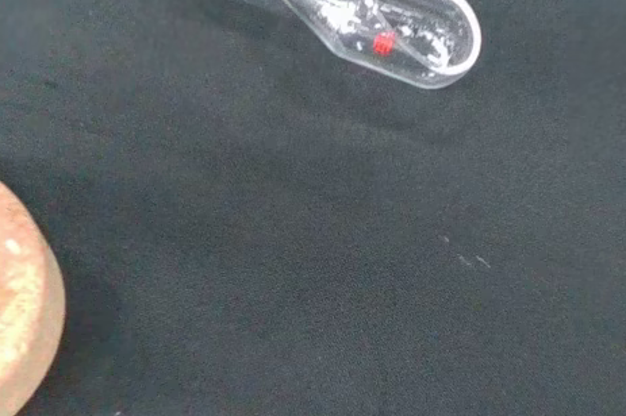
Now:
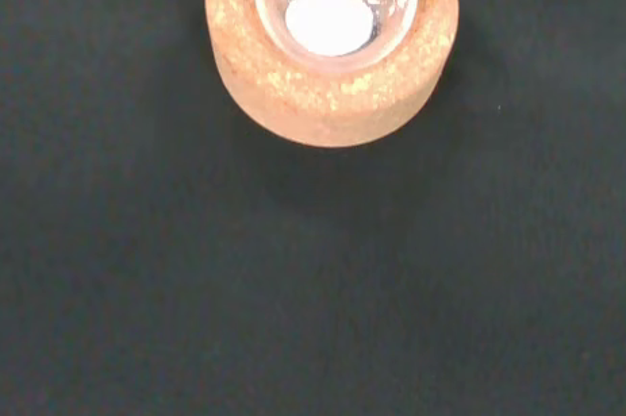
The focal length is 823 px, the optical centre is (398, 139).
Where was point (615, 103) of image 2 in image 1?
[273, 397]
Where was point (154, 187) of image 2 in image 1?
out of view
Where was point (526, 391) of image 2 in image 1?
out of view
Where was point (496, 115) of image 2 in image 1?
[116, 414]
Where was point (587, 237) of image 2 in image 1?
out of view
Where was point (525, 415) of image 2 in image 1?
out of view
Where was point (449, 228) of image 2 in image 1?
out of view
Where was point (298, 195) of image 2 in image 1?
out of view
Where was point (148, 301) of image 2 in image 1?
out of view
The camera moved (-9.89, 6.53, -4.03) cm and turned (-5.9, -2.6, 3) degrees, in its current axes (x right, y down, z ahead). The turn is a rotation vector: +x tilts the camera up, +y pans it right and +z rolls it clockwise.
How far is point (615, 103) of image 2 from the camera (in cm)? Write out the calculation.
Match in image 1: (273, 397)
Lens distortion: small
With the camera's turn undone = (273, 397) rotated by (5.9, 2.6, -3) degrees = (325, 310)
Disparity in x = 325 - 615 = -290 px
Pixels from centre = 325 - 398 = -73 px
Depth = (focal length * move right - pixels from centre * move ahead) / disparity = (823 * (-9.89) - (-73) * (-4.03)) / (-290) = (-8139.47 - 294.19) / (-290) = -8433.66 / (-290) = 29.1 cm
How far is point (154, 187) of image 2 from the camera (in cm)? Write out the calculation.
Match in image 1: out of view, so can't triangulate
Depth by eye ≈ 26.0 cm
